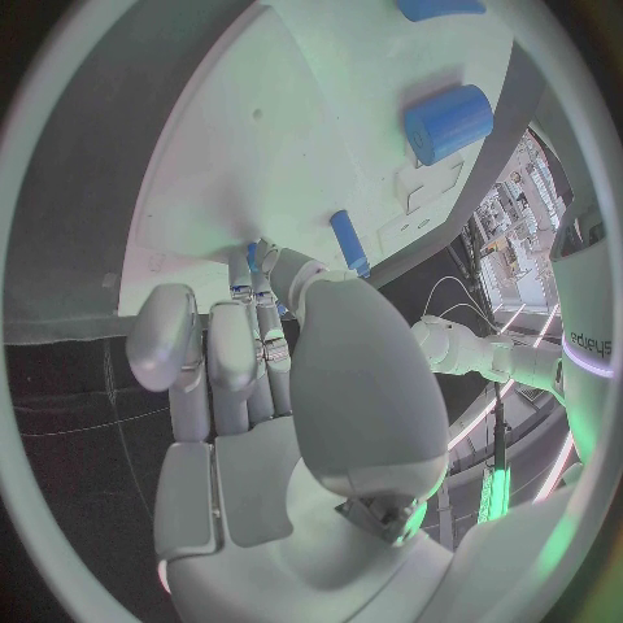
Compare the depth of point <401, 157> and point <219, 283>. Which is farther?
Point <219, 283>, by depth.
Please tell me the depth of point <332, 126> as seen from the camera.
Maybe 0.079 metres.
Where along the depth axis is point <397, 175>, counting from the camera?
Roughly 0.132 metres from the viewpoint.
What's the camera's distance to point <415, 277>?
Maybe 0.697 metres.
Depth estimate for point <358, 125>, please.
Roughly 0.082 metres.
Compute the depth of point <164, 232> in camera coordinates.
Maybe 0.084 metres.
Work out how far point <401, 157> is from point <415, 277>.
It comes to 0.718 metres.
